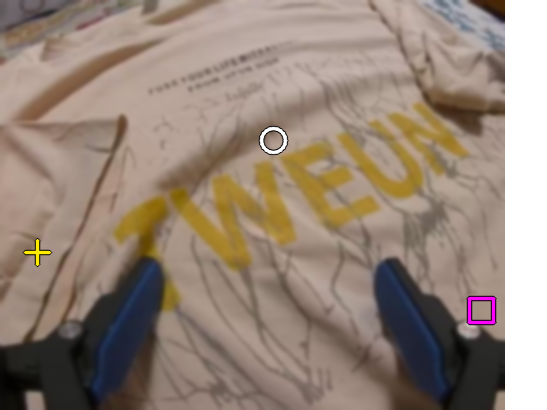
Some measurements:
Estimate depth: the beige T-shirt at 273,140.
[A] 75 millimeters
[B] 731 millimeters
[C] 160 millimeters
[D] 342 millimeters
C

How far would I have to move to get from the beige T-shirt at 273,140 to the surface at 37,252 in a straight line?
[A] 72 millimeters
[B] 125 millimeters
B

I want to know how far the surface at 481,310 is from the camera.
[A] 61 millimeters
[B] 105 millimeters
B

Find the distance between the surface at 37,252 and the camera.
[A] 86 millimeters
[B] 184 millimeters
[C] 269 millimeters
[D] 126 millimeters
D

